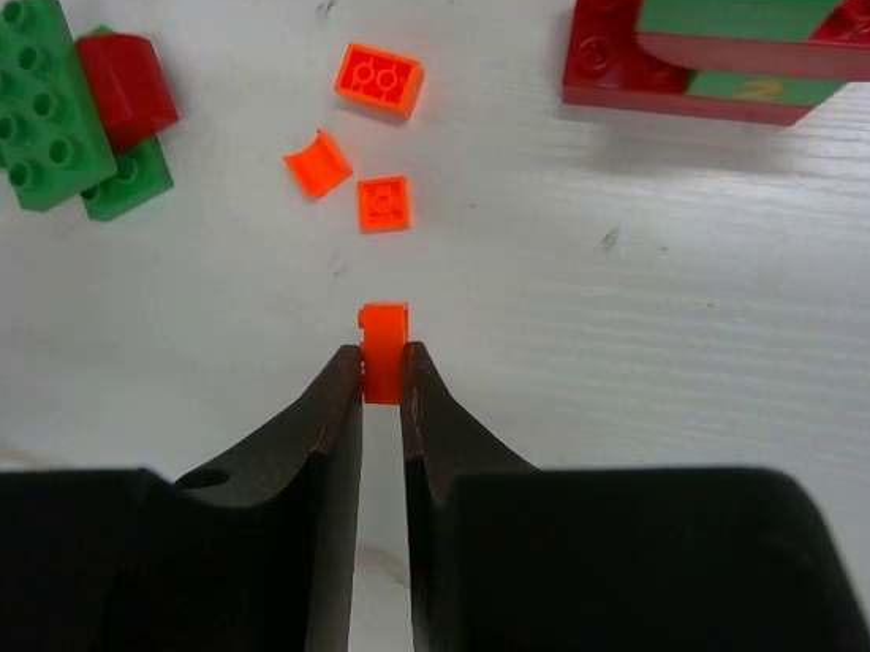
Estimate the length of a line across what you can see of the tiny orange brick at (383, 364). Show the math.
True size: about 2.3 cm
Edge pixels: (383, 303), (383, 404)
Size in pixels = 404 - 303 = 101 px
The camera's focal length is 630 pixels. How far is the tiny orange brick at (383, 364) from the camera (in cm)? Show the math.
Depth = focal length * true size / size in pixels = 630 * 2.3 / 101 = 14.3 cm
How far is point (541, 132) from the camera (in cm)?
19.0
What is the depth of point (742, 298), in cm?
17.5
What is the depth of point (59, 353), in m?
0.23
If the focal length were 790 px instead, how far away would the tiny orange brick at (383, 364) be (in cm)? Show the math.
Depth = focal length * true size / size in pixels = 790 * 2.3 / 101 = 18.0 cm
